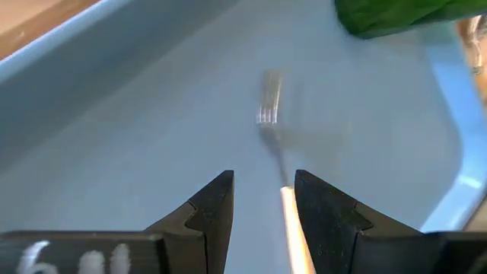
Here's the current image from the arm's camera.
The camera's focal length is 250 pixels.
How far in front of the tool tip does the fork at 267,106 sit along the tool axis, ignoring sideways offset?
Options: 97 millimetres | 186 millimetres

97 millimetres

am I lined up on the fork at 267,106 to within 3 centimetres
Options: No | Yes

Yes

